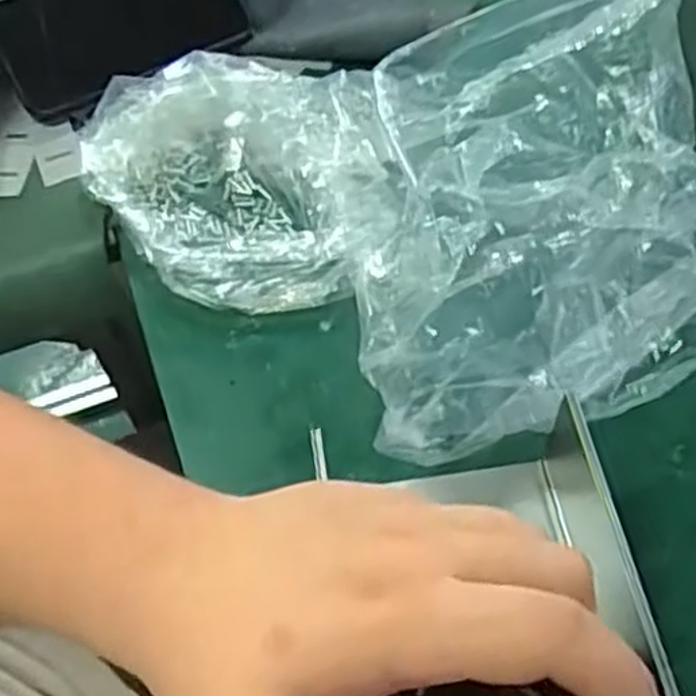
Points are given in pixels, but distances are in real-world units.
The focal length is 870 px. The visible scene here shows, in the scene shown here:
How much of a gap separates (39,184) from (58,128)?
4.1 cm

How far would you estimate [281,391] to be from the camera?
0.41 metres

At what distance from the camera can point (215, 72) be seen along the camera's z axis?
1.518 ft

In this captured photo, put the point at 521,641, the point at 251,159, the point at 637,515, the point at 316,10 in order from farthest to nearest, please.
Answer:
the point at 316,10, the point at 251,159, the point at 637,515, the point at 521,641

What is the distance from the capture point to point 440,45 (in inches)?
17.19

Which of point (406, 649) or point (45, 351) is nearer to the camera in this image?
point (406, 649)

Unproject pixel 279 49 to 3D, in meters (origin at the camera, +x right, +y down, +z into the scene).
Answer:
(-0.042, -0.182, 0.525)

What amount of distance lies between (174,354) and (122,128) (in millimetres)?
135

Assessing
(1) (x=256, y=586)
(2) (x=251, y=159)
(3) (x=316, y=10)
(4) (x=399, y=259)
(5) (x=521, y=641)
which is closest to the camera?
(5) (x=521, y=641)

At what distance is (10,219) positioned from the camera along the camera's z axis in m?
0.46

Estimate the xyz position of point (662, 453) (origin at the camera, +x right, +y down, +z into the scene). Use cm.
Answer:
(13.5, 4.5, 38.2)

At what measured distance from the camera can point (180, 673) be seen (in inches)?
9.30

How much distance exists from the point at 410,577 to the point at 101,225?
0.29 metres

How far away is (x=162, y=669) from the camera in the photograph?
241 millimetres

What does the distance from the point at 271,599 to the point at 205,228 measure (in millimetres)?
255

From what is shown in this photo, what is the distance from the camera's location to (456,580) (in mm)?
236

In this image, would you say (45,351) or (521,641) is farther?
(45,351)

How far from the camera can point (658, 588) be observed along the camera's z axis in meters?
0.35

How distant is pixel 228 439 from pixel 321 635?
7.26 inches

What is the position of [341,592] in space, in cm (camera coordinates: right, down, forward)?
(-0.2, 6.6, 23.7)

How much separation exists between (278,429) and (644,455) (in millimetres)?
160

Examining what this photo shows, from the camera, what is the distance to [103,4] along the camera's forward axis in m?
0.51
